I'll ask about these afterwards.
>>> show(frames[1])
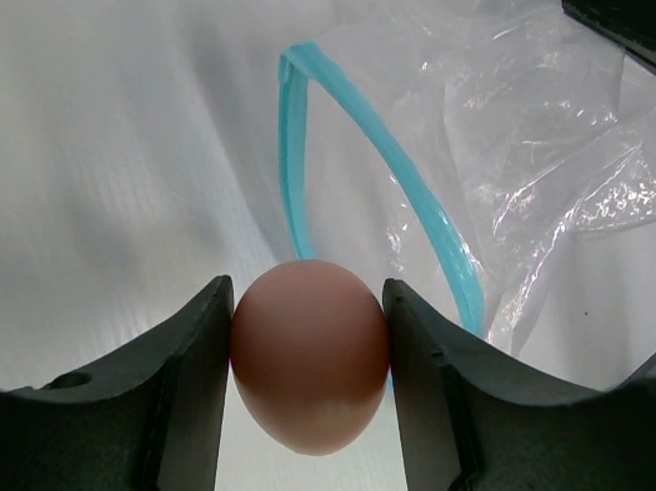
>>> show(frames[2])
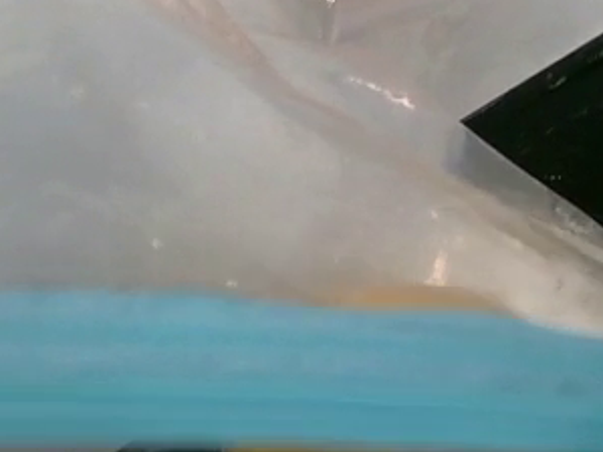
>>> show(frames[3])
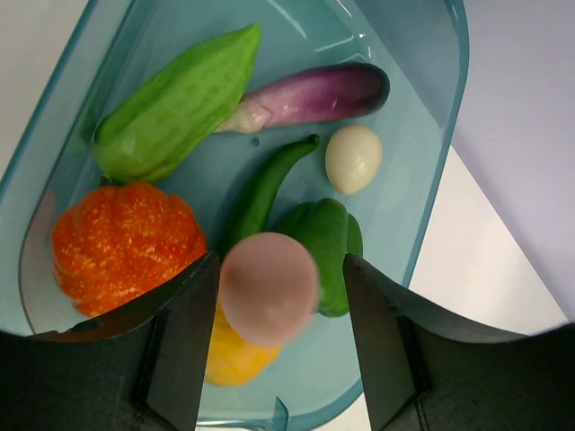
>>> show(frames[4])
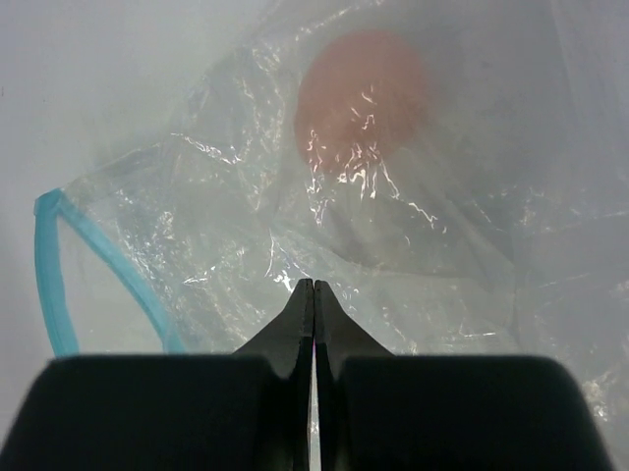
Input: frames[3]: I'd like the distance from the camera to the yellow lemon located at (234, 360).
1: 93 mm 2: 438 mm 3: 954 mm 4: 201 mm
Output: 4
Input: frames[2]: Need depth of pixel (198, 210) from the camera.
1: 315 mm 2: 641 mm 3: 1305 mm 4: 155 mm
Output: 4
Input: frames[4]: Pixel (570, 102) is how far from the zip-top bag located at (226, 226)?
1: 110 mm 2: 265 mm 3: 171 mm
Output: 3
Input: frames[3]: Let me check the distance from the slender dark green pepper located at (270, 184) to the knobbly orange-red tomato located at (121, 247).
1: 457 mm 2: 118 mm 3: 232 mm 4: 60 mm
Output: 2
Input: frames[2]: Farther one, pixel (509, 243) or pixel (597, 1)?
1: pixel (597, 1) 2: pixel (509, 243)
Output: 1
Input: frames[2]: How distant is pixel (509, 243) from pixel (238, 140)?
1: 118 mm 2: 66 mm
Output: 2
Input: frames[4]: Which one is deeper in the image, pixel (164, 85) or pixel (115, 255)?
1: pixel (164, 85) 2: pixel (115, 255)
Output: 2
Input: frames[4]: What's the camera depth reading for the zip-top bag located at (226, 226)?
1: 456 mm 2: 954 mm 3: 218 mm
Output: 3
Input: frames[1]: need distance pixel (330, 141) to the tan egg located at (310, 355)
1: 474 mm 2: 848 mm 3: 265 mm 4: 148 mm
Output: 4
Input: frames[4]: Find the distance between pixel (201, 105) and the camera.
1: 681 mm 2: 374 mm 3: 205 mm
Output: 3
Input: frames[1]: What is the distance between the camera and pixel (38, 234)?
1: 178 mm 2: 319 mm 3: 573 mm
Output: 1
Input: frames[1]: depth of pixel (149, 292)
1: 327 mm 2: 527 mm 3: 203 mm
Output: 3
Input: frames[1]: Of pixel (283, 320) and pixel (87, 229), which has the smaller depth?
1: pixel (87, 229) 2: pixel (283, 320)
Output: 2
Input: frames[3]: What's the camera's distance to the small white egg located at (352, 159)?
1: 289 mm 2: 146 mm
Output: 1
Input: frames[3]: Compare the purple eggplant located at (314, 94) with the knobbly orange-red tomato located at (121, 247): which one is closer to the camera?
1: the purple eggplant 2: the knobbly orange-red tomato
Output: 2
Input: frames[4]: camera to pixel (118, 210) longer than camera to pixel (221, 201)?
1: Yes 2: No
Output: 1
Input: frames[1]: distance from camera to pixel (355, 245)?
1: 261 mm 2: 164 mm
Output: 1
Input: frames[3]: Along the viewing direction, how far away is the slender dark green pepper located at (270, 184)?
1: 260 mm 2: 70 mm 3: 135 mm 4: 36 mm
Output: 1
